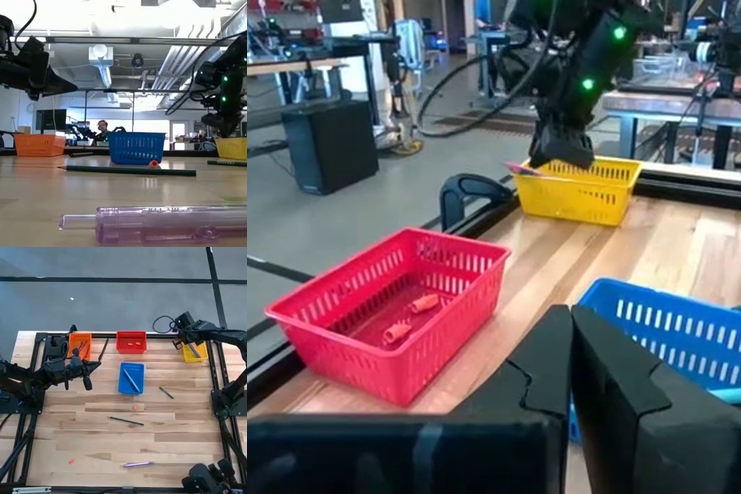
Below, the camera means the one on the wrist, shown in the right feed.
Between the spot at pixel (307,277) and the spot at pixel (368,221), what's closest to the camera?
the spot at pixel (307,277)
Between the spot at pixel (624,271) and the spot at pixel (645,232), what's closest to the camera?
the spot at pixel (624,271)
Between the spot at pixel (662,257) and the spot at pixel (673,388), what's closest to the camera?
the spot at pixel (673,388)
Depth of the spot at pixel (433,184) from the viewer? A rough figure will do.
327 centimeters
